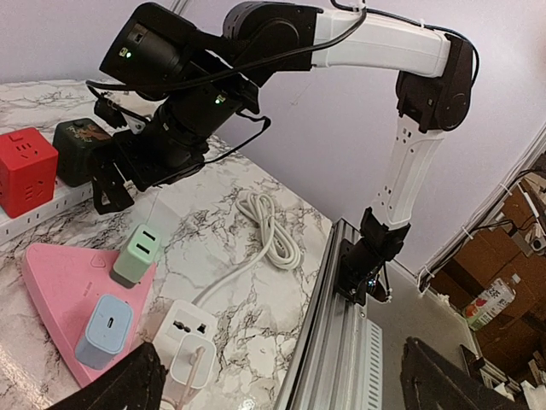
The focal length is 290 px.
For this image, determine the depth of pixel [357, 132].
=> 67.8 centimeters.
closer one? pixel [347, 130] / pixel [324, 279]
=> Pixel [324, 279].
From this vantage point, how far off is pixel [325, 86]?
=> 66.0 centimeters.
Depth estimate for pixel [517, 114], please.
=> 54.3 centimeters.
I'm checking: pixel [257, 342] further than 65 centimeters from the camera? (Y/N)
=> N.
